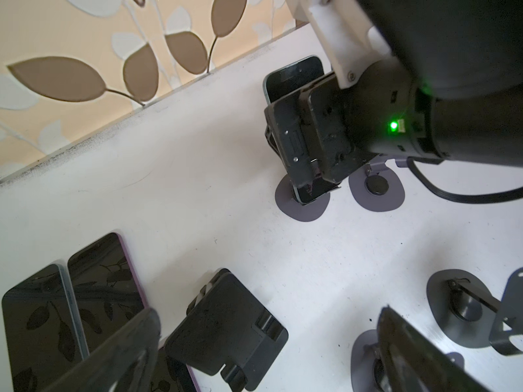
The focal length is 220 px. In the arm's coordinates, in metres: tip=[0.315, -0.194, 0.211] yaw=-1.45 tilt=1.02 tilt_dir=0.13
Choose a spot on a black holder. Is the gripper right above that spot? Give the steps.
Black holder: at (480, 320)
Spot straight below the gripper: (271, 329)
Offset right in the picture ≈ 0.248 m
Offset up in the picture ≈ 0.009 m
Picture right, in the arm's axes = (cos(yaw), sin(yaw)) = (cos(-1.45), sin(-1.45)) = (0.121, -0.993)
Picture up, in the arm's axes = (-sin(yaw), cos(yaw)) = (0.993, 0.121)
Move = offset right × picture right + offset up × picture up = 0.248 × (0.121, -0.993) + 0.009 × (0.993, 0.121) = (0.039, -0.245) m
Goal = tip + move = (0.315, -0.194) + (0.039, -0.245) = (0.354, -0.439) m
Distance to move = √(0.039² + (-0.245)²) = 0.248 m
Lined up (within 0.02 m)? 0.248 ≥ 0.02, so no
